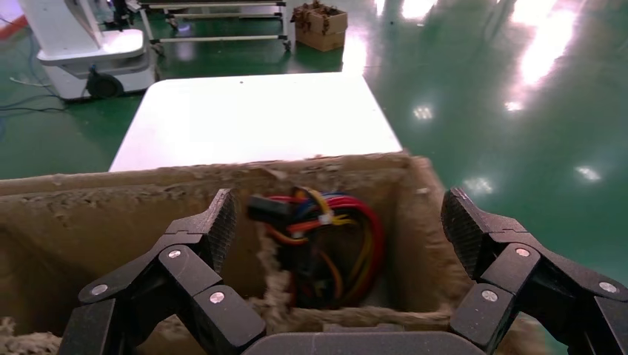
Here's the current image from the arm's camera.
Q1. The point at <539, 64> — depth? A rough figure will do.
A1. 2.7 meters

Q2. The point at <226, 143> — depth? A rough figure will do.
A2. 0.7 meters

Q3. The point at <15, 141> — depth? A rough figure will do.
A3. 1.8 meters

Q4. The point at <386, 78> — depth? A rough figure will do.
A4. 2.4 meters

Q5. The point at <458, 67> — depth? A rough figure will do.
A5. 2.6 meters

